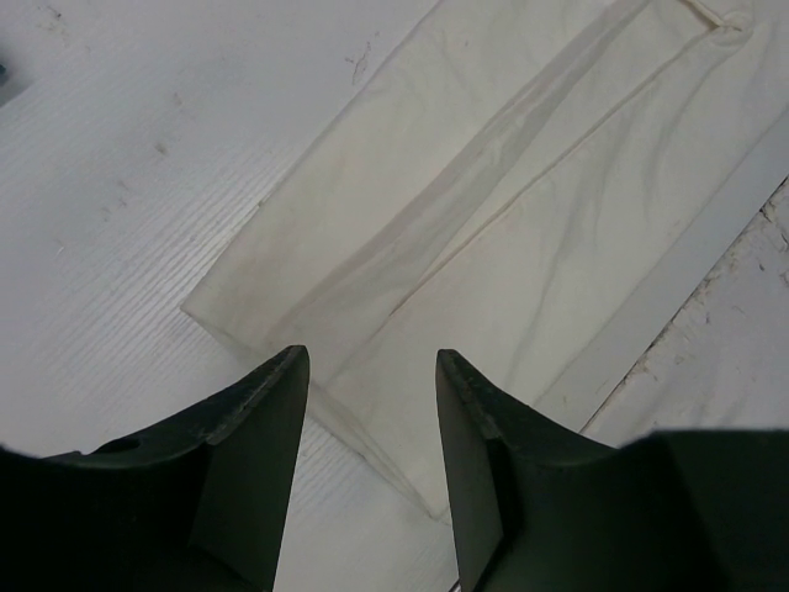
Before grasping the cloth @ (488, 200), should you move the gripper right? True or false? true
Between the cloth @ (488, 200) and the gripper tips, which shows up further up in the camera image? the cloth @ (488, 200)
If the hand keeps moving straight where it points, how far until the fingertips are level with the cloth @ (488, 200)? 180 millimeters
